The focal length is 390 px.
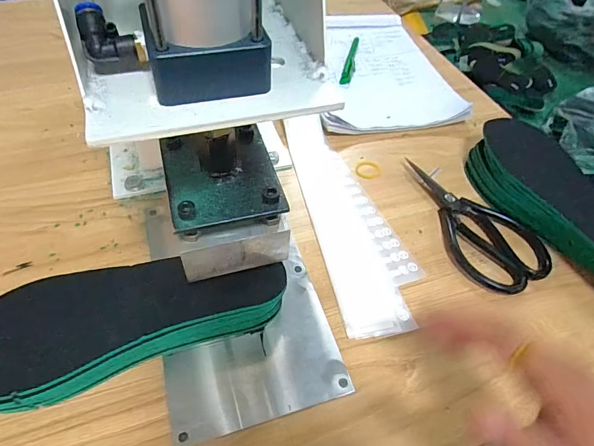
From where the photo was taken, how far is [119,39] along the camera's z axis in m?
0.20

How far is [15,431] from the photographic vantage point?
0.28 m

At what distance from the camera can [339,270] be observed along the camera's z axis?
15.22 inches

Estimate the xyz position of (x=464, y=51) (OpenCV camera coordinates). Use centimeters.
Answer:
(93.3, -95.6, 220.2)

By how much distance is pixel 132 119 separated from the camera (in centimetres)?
19.2

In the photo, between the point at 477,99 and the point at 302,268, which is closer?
the point at 302,268

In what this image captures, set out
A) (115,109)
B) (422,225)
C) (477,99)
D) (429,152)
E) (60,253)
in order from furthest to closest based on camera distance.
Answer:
(477,99) → (429,152) → (422,225) → (60,253) → (115,109)

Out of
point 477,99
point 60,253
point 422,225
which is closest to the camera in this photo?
point 60,253

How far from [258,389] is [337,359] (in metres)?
0.07

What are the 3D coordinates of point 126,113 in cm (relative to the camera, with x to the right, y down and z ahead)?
(-8.6, -5.5, 19.5)

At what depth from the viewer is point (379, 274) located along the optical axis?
1.274 ft

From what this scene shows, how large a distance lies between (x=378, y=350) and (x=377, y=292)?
2.28 inches

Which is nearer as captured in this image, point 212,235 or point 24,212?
point 212,235

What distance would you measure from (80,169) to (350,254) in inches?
12.80

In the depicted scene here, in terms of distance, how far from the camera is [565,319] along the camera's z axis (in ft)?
1.22

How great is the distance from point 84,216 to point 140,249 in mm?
78

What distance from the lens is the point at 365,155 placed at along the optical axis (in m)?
0.50

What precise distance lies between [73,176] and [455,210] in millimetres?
436

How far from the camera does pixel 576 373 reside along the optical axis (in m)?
0.34

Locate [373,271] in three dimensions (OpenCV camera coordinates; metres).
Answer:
(0.076, 0.048, 0.389)

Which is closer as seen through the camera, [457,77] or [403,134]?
[403,134]

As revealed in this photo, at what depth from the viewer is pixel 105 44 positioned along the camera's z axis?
0.660 feet

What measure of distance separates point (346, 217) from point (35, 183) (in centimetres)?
35.6
